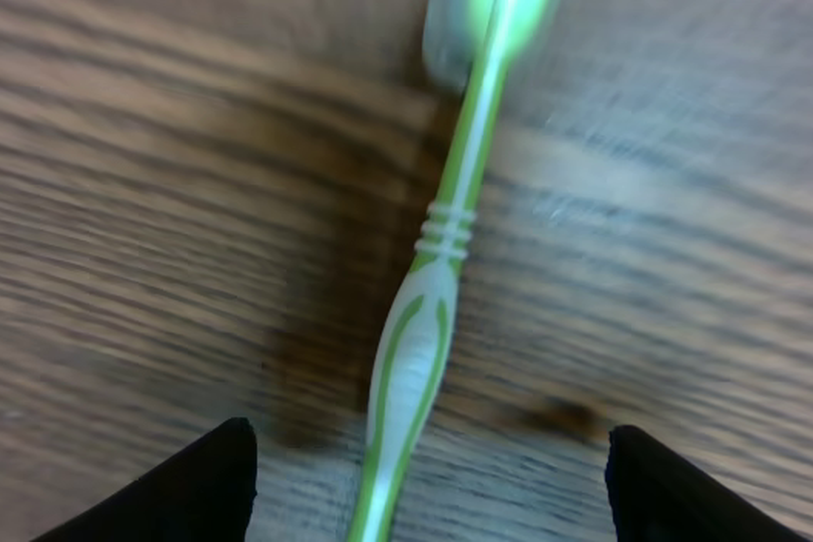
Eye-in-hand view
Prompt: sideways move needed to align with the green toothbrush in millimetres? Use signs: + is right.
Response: +12

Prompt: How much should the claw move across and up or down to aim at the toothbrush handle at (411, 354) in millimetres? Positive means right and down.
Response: (-3, -20)

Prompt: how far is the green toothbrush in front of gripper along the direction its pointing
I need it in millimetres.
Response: 23

